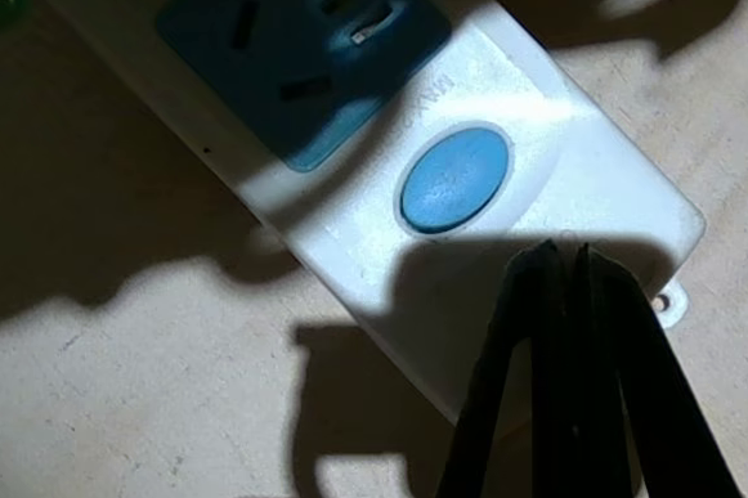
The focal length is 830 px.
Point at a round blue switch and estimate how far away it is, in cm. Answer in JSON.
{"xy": [453, 180], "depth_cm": 13.8}
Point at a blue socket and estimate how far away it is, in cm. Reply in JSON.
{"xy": [304, 23], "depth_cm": 14.4}
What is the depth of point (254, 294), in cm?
16.8
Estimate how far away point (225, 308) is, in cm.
16.8
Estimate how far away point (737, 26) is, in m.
0.177
